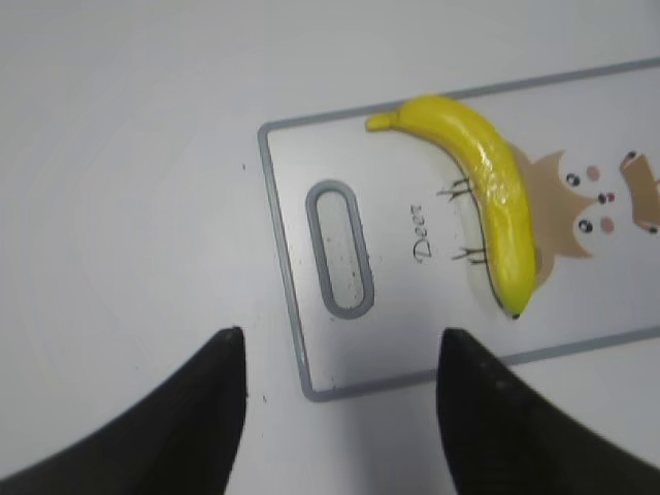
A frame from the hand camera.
For alignment with the banana @ (438, 119), the direction of travel is right.
The vertical component of the banana @ (438, 119)'s offset from the gripper axis, in the wrist image, is 0.02 metres up.
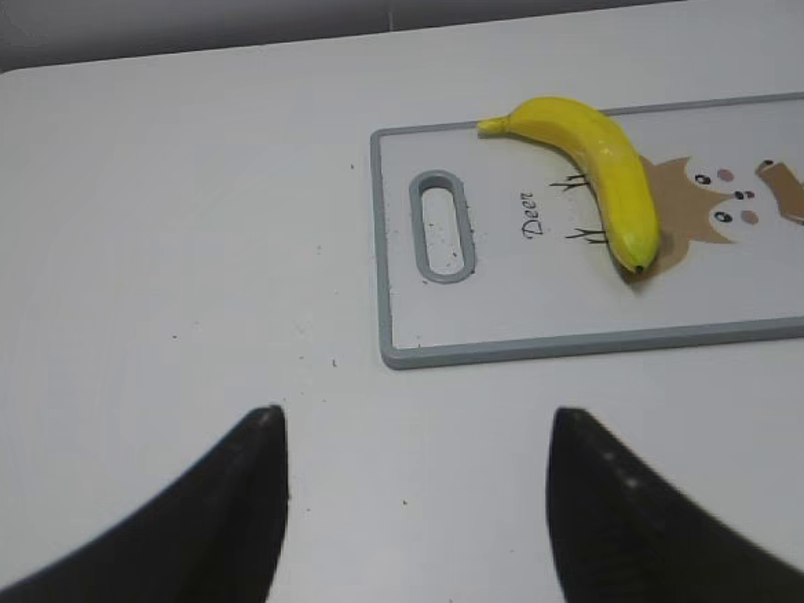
For alignment with the banana @ (561, 123), the direction of travel is right.
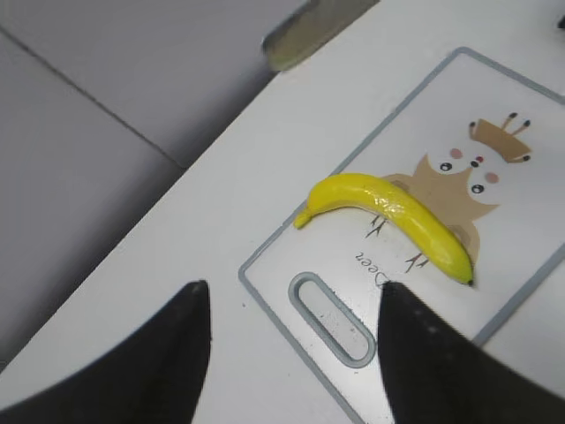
For alignment with the banana @ (372, 193), the direction of travel is right.
